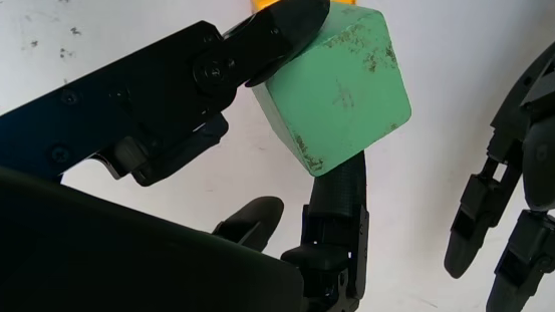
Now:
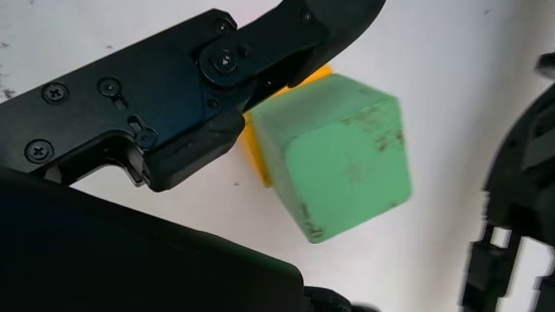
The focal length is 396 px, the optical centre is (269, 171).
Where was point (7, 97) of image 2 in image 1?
out of view
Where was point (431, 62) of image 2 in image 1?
out of view
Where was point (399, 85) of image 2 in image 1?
[437, 8]
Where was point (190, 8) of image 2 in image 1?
out of view
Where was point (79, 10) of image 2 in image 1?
out of view
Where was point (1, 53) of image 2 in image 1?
out of view
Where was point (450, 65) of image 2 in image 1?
out of view
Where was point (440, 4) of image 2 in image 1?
out of view
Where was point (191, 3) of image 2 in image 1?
out of view
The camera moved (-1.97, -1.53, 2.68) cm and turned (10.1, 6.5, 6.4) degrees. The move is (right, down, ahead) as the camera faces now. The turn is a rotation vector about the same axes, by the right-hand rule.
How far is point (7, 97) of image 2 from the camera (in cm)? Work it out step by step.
Same point in image 1: out of view, so can't triangulate
Depth by eye ≈ 23.2 cm
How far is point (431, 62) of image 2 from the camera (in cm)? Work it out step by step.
Same point in image 1: out of view, so can't triangulate
Depth by eye ≈ 30.9 cm
